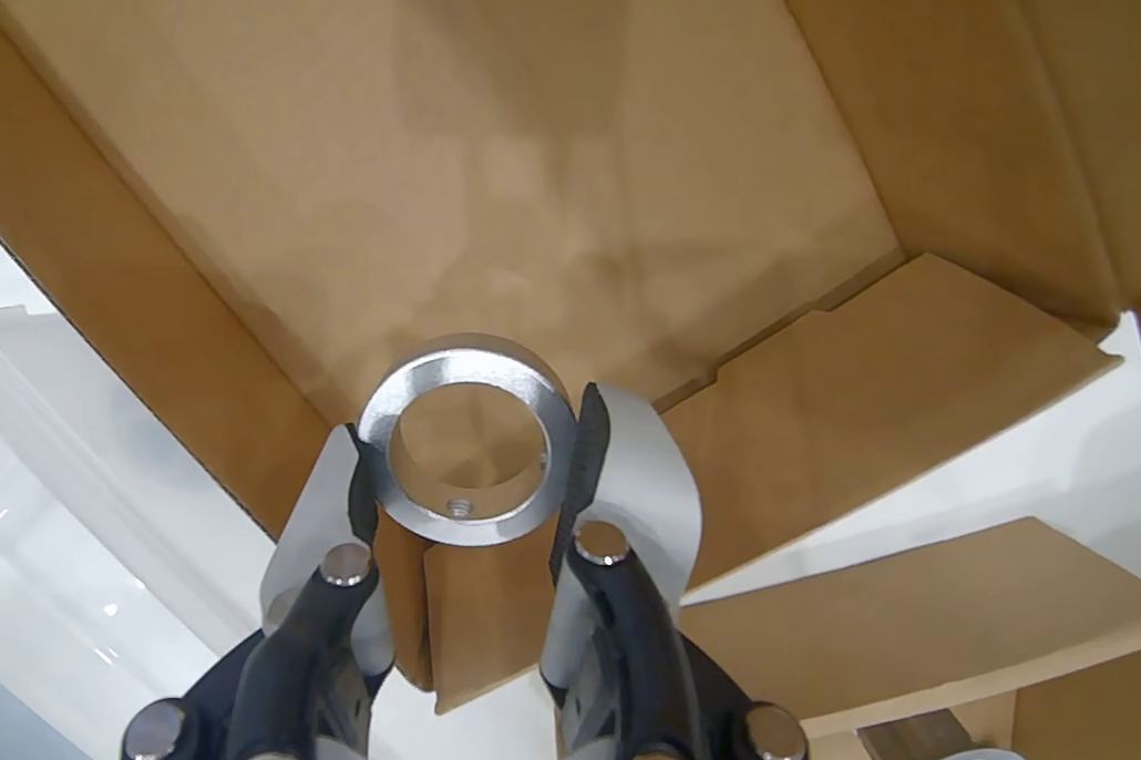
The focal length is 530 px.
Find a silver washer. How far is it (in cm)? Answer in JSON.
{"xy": [473, 358], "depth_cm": 11.4}
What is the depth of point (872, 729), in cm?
22.3
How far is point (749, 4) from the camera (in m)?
0.15
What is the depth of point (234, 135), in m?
0.17
